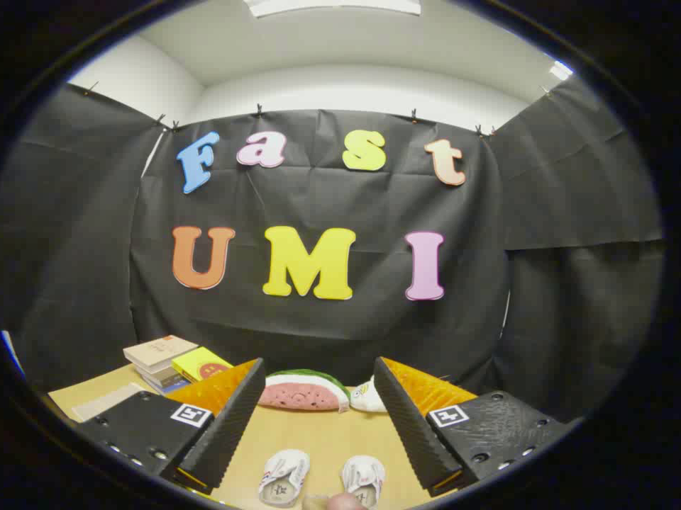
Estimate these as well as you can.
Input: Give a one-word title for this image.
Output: Workspace
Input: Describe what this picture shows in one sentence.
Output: A fisheye view shows two open gripper jaws over a wooden table with a pair of small white shoes, a watermelon-slice plush and a stack of books, in front of a black curtain with colourful letters.
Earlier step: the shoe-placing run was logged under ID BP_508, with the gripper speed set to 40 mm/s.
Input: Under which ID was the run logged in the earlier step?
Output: BP_508
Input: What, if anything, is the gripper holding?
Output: The gripper's jaws are open and it isn't holding anything.
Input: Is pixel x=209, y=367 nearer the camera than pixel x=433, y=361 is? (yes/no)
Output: Yes
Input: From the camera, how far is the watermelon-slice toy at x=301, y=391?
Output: 52.4 centimetres
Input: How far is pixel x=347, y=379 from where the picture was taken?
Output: 82.1 centimetres
